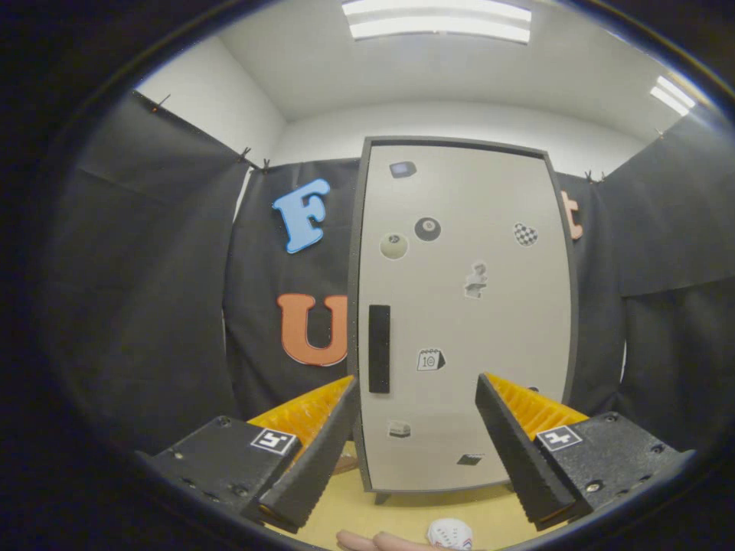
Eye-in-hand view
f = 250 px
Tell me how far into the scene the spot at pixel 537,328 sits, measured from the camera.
Somewhere near 0.323 m.
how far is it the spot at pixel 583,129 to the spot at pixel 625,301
Around 1.738 m, point to point.
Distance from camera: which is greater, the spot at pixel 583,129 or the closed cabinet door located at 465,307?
That would be the spot at pixel 583,129.
